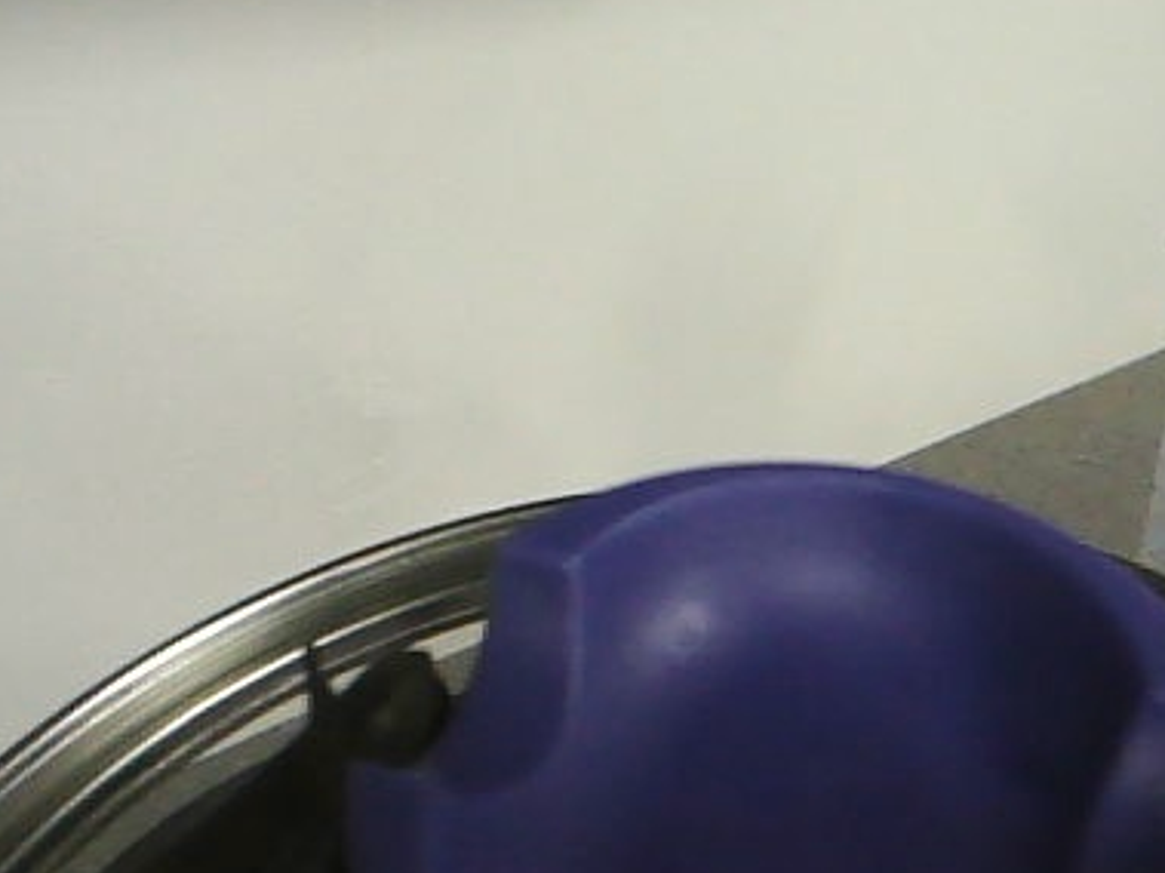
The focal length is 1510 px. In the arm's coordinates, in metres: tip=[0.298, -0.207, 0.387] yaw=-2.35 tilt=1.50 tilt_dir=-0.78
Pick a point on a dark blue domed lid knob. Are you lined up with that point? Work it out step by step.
Dark blue domed lid knob: pixel (794, 816)
Where the gripper would land if lowered straight down: (805, 769)
Offset right in the picture ≈ -0.001 m
Offset up in the picture ≈ -0.010 m
Picture right, in the arm's axes = (cos(yaw), sin(yaw)) = (cos(-2.35), sin(-2.35)) = (-0.703, -0.711)
Picture up, in the arm's axes = (-sin(yaw), cos(yaw)) = (0.711, -0.703)
Move = offset right × picture right + offset up × picture up = -0.001 × (-0.703, -0.711) + (-0.010) × (0.711, -0.703) = (-0.006, 0.008) m
New position = tip + move = (0.298, -0.207) + (-0.006, 0.008) = (0.292, -0.199) m
Distance to move = √((-0.006)² + 0.008²) = 0.010 m
Lined up (within 0.02 m)? 0.010 < 0.02, so yes
